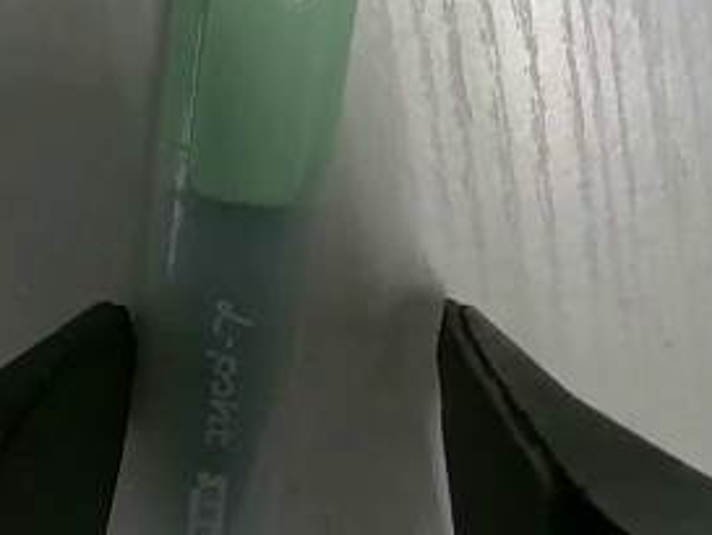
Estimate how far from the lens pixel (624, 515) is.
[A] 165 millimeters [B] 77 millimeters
[B]
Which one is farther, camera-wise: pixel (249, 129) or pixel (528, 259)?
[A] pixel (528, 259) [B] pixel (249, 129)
[A]
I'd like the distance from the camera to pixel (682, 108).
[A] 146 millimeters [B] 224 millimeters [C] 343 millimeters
[A]
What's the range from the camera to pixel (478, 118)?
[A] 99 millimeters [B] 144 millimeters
[B]
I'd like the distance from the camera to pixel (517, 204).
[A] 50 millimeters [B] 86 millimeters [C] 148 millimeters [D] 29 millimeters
[C]
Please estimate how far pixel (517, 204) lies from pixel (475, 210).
6 millimeters.
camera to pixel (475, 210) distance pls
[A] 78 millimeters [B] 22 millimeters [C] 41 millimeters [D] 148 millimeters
[D]
